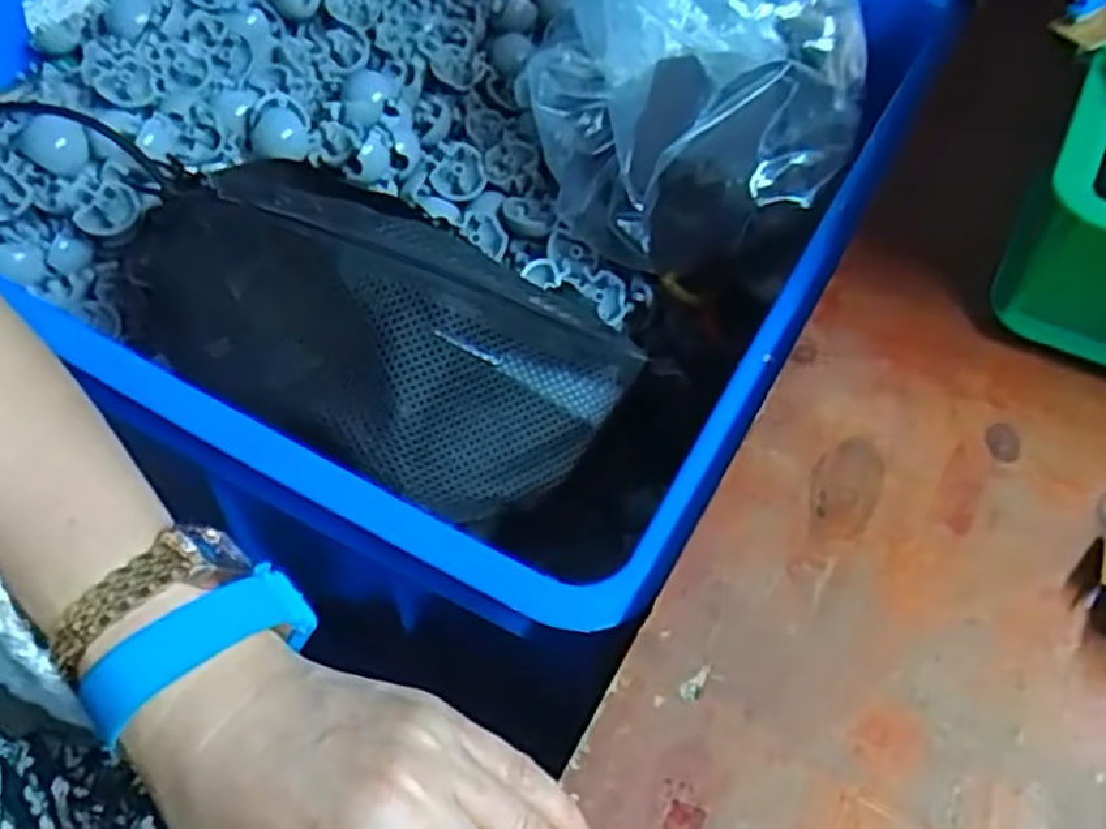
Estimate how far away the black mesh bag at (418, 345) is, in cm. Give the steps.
Edge pixels: (147, 213), (583, 455)
Physical size: about 24.2 cm
Size in the image = sqrt((583 - 147)^2 + (455 - 213)^2) = 499 px
Focal length: about 910 px
Distance = focal length * physical size / size in the image = 910 * 24.2 / 499 = 44.1 cm
